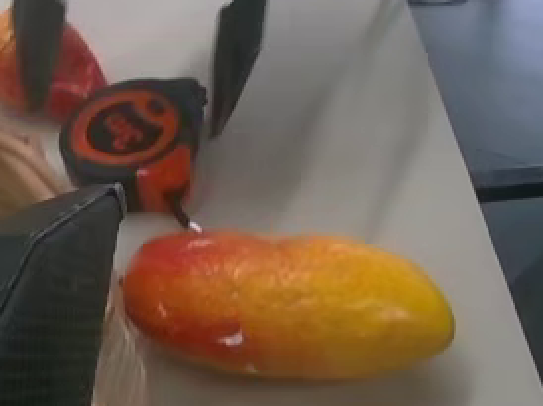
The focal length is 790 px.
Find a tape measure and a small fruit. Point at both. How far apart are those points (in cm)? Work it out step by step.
Tape measure: pixel (131, 137), depth ≈ 33.0 cm
Small fruit: pixel (294, 307), depth ≈ 25.7 cm
Gap in the image plane ≈ 9.0 cm
Depth gap = 33.0 - 25.7 = 7.3 cm
Straight-line distance = √(gap in the image plane² + depth gap²) = √(9.0² + 7.3²) = 11.6 cm
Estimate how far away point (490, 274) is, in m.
0.322
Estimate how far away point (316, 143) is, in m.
0.374
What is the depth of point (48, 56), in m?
0.338
